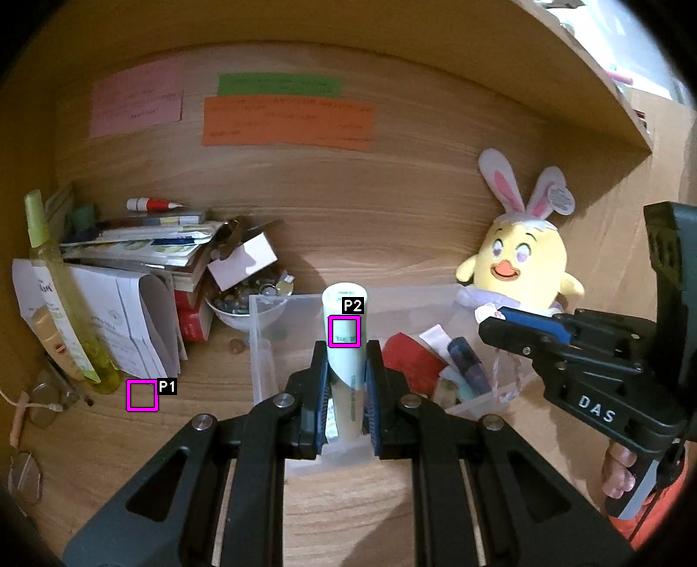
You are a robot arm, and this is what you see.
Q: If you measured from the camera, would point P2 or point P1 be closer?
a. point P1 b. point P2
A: b
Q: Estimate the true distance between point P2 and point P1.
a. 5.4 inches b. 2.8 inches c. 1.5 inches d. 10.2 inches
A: d
